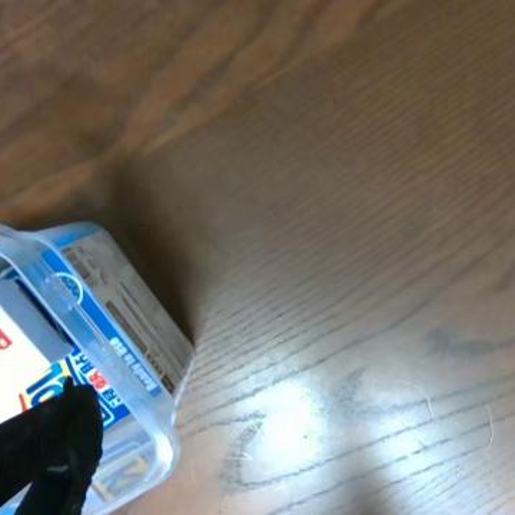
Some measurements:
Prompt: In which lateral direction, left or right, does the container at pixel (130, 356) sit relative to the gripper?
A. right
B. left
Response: B

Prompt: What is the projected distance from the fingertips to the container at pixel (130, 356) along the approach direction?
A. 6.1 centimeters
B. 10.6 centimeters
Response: B

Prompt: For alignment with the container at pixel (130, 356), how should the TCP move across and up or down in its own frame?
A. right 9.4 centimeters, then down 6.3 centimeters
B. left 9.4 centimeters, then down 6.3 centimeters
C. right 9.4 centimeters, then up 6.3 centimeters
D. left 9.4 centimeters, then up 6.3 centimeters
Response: B

